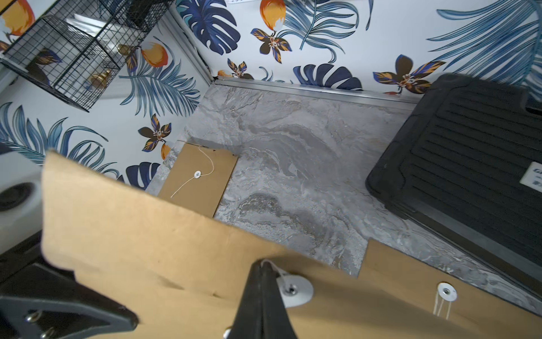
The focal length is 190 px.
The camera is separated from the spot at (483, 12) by 0.304 meters.
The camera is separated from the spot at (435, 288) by 0.320 meters.
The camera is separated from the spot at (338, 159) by 0.470 meters.
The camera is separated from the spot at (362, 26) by 0.405 meters.
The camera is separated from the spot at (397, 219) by 0.379 meters.
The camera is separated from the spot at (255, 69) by 0.685 meters.
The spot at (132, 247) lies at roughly 0.103 meters from the camera.
